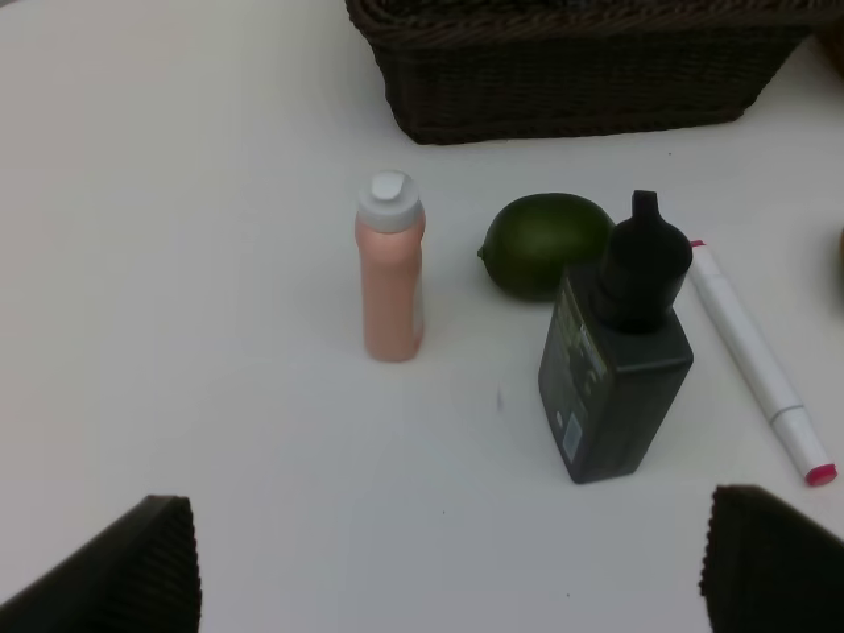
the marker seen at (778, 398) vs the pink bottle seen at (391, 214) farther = the marker
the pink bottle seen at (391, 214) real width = 28 mm
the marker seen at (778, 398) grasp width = 18 mm
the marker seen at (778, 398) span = 150 mm
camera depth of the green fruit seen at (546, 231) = 431 mm
